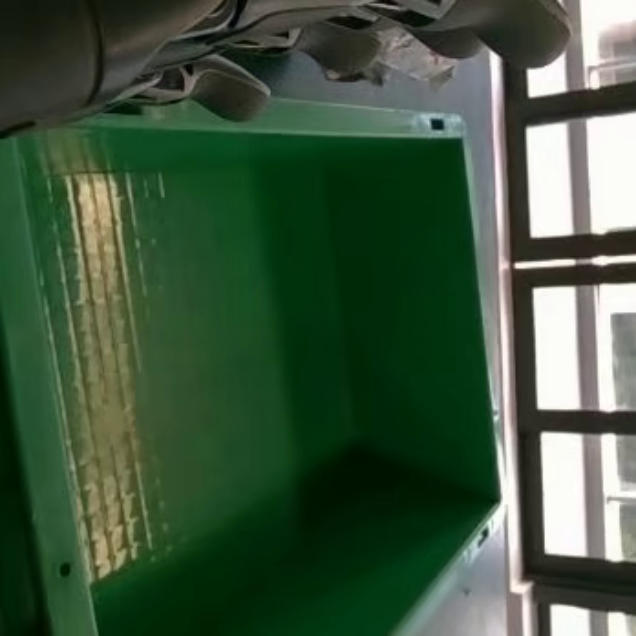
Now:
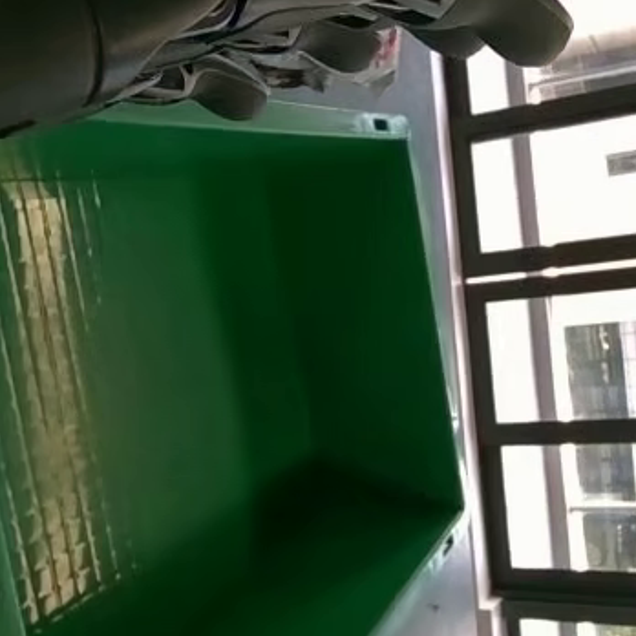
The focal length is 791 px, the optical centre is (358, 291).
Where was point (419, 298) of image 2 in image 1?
[467, 294]
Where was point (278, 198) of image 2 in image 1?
[333, 190]
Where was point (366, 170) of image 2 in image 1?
[421, 168]
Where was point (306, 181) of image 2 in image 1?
[360, 175]
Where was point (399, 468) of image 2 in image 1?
[439, 458]
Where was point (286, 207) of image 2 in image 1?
[340, 199]
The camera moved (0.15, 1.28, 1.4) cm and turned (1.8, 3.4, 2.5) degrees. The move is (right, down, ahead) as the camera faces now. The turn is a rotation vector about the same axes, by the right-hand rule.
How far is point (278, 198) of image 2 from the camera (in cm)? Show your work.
Same point in image 1: (333, 190)
Lens distortion: small
Corrected for the turn = (333, 190) rotated by (-1.8, -3.4, -2.5) degrees = (282, 217)
Disparity in y = 217 − 198 = 19 px
Pixels from centre = 217 − 291 = -74 px
Depth = (focal length × move down − pixels from centre × move ahead) / disparity = (791 × 1.28 − (-74) × 1.4) / 19 = (1012.48 − (-103.6)) / 19 = 1116.08 / 19 = 58.7 cm
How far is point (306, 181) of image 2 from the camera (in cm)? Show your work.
Same point in image 1: (360, 175)
Lens distortion: small
Corrected for the turn = (360, 175) rotated by (-1.8, -3.4, -2.5) degrees = (309, 201)
Disparity in y = 201 − 181 = 20 px
Pixels from centre = 201 − 291 = -90 px
Depth = (focal length × move down − pixels from centre × move ahead) / disparity = (791 × 1.28 − (-90) × 1.4) / 20 = (1012.48 − (-126)) / 20 = 1138.48 / 20 = 56.9 cm
